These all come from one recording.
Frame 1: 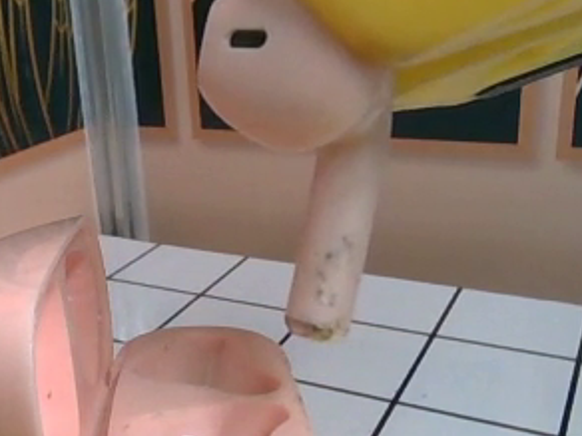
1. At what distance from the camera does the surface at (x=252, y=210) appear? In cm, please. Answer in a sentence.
The camera is 82.4 centimeters from the surface at (x=252, y=210).
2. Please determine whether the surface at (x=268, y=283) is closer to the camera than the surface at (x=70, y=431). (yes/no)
no
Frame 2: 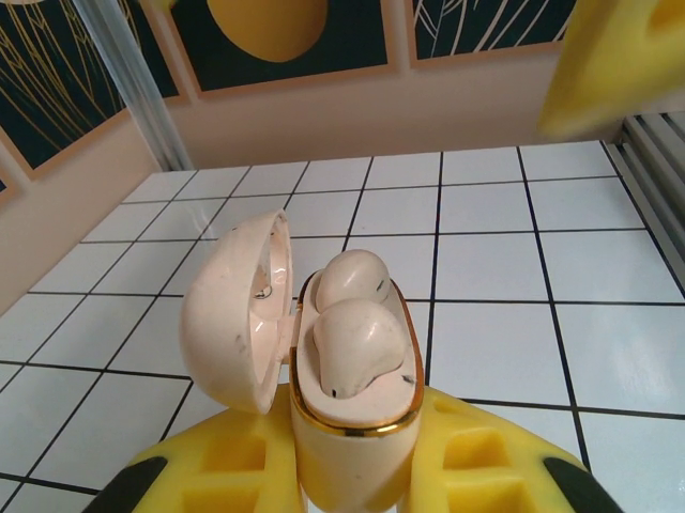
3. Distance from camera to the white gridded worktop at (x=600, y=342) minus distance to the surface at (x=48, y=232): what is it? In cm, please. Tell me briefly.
Close to -23.7 centimeters.
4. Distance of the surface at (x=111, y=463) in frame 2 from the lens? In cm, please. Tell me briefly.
About 32.3 centimeters.
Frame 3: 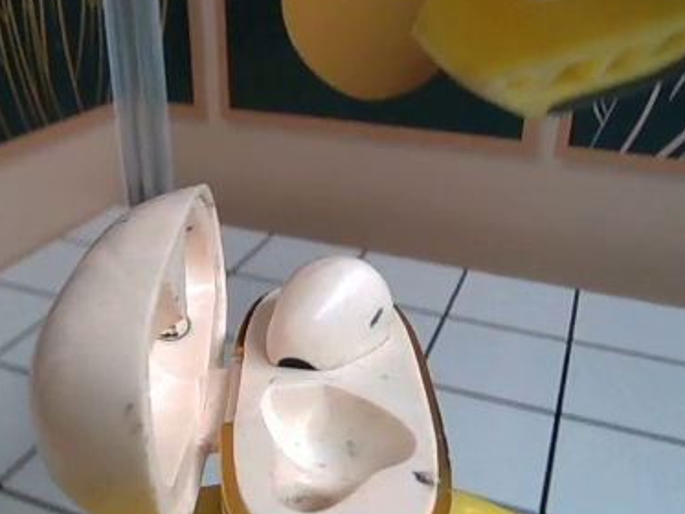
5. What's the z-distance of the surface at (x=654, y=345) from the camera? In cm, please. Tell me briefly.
Approximately 57.9 centimeters.
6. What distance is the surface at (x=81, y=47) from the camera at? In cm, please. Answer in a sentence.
The camera is 72.2 centimeters from the surface at (x=81, y=47).
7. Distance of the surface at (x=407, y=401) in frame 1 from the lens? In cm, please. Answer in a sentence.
It's roughly 52.6 centimeters from the lens.
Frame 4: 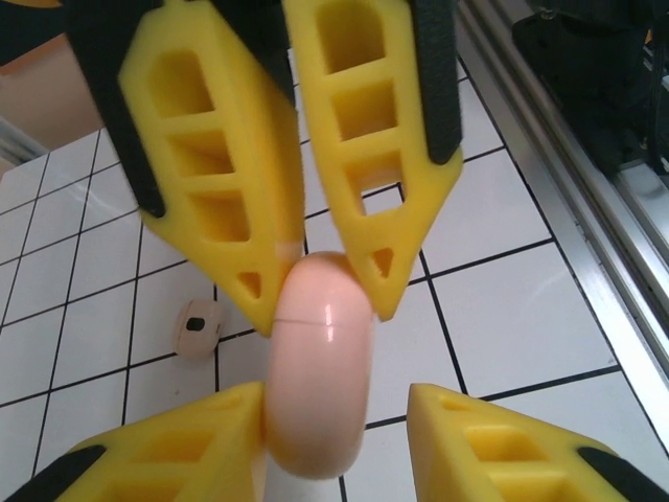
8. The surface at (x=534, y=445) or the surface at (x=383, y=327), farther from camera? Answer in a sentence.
The surface at (x=383, y=327) is more distant.
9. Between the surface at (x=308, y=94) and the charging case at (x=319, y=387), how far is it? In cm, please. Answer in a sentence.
They're about 5.2 centimeters apart.
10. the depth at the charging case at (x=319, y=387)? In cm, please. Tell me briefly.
About 7.6 centimeters.
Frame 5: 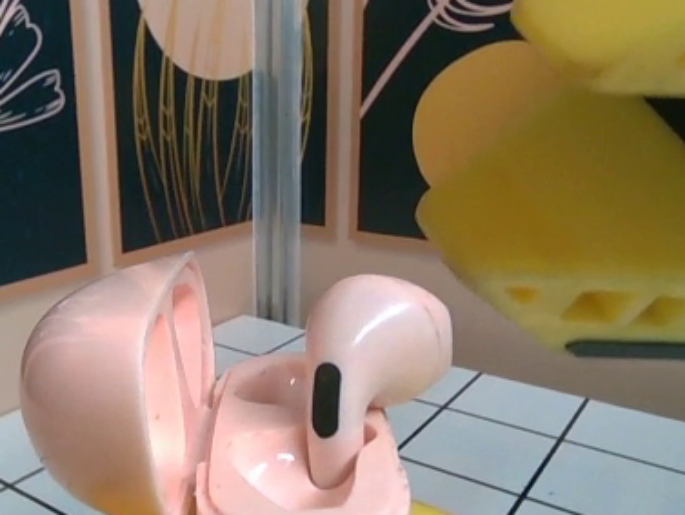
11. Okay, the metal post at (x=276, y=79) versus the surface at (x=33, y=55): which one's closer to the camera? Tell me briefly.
The surface at (x=33, y=55), I think.
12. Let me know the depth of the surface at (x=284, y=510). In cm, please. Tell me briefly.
6.8 centimeters, roughly.
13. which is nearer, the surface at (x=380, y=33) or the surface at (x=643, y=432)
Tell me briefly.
The surface at (x=643, y=432), by the look of it.
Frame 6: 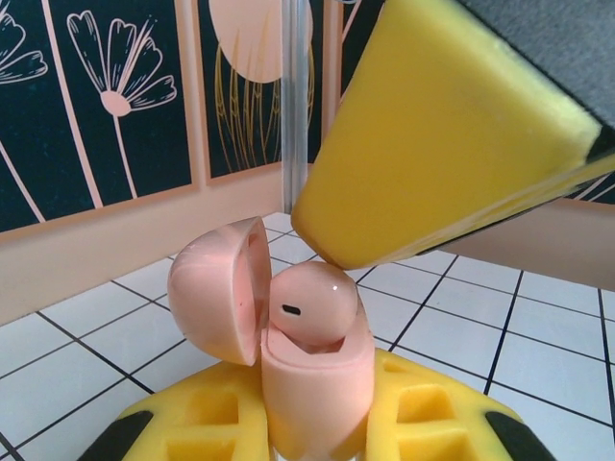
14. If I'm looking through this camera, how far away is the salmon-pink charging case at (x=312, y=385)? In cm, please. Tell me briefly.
Roughly 6.7 centimeters.
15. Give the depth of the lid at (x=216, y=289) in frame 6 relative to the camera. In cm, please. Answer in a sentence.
Its depth is about 7.0 centimeters.
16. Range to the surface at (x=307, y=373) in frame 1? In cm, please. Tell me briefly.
Estimated at 56.0 centimeters.
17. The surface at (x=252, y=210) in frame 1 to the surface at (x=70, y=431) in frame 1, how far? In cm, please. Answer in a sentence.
I'd say 75.0 centimeters.
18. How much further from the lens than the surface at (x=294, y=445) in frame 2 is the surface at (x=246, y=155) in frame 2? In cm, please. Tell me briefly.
Estimated 67.9 centimeters.
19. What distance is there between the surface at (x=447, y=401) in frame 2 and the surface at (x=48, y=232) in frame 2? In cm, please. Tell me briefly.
Looks like 63.3 centimeters.
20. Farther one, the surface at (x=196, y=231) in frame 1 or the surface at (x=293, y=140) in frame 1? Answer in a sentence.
The surface at (x=196, y=231) in frame 1, it's more distant.
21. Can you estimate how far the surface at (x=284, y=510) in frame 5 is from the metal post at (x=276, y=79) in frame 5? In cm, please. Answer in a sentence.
The distance is about 79.5 centimeters.
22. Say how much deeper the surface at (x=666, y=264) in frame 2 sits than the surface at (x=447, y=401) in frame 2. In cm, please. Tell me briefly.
Looks like 28.9 centimeters.
